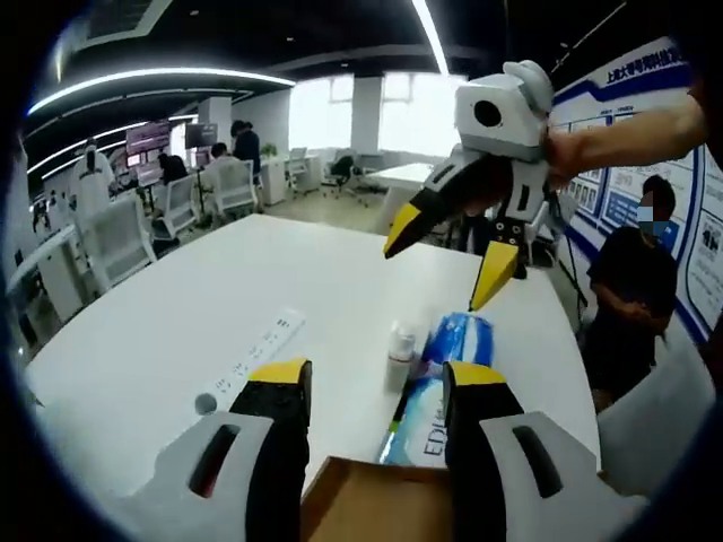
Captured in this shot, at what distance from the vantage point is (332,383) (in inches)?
12.61

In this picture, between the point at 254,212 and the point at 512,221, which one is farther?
the point at 254,212

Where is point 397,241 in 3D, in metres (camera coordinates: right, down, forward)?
(0.021, -0.018, 0.198)

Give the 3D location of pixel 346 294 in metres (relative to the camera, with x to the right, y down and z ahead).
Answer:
(-0.056, 0.069, 0.520)

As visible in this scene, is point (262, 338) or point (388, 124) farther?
point (388, 124)

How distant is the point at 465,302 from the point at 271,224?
2.486ft

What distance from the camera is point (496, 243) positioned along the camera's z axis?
0.151m

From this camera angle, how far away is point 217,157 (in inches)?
85.63

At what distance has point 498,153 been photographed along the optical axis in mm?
163

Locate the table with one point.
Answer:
(170, 328)

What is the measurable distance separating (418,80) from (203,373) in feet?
16.466

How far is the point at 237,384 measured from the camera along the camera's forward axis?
0.948 ft

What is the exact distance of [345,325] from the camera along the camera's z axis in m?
0.434

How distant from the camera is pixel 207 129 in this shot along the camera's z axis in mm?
2454

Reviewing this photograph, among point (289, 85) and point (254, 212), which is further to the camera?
point (289, 85)

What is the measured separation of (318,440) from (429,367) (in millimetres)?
182

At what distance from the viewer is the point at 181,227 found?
187.3 centimetres

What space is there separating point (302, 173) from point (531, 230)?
4569 millimetres
